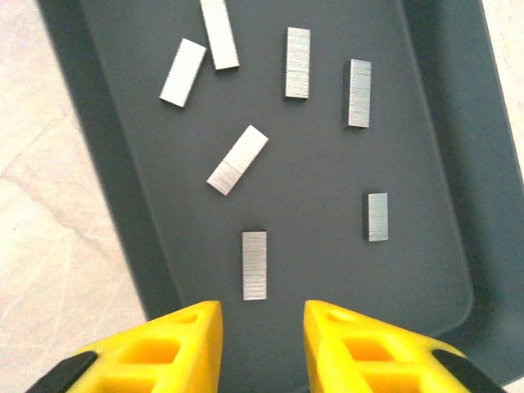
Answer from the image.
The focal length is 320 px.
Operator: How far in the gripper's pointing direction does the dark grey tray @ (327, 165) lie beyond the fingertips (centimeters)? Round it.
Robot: ~10 cm
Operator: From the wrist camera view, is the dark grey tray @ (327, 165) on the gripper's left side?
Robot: no
